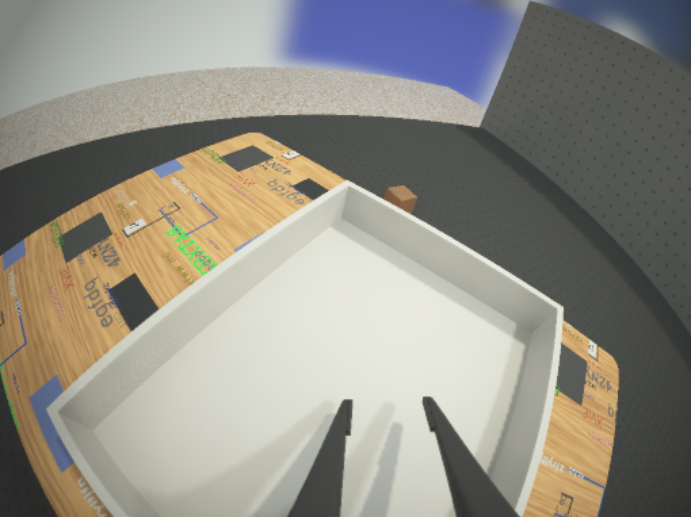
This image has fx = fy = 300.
<question>How far back from the lens is the cube at (x=401, y=198) in inches? Roughly is fine. Just the number.</question>
<answer>11</answer>
<question>Tell me the distance from the viewpoint to the tray at (x=278, y=378). In inches, please. Roughly is fine. Just the number.</question>
<answer>6</answer>
<question>Say whether the surface at (x=503, y=99) is located less than 9 inches from the camera that shot this.</question>
<answer>no</answer>
<question>What's the range from the camera to the surface at (x=481, y=150) in inches? Roughly is fine. Just the number.</question>
<answer>20</answer>
<question>Identify whichever of the surface at (x=134, y=213) and the surface at (x=548, y=168) lies farther from the camera.</question>
<answer>surface at (x=548, y=168)</answer>
<question>I'd like to know the distance between the surface at (x=134, y=213) and the cube at (x=401, y=198). In inches, please. Roughly is fine. Just the number.</question>
<answer>10</answer>
<question>What's the straight distance from the surface at (x=503, y=99) over to the tray at (x=278, y=378) in inches? Roughly is fine. Just the number.</question>
<answer>28</answer>
<question>Looking at this photo, is the surface at (x=359, y=379) or the surface at (x=627, y=238) farther from where the picture was taken?</question>
<answer>surface at (x=627, y=238)</answer>
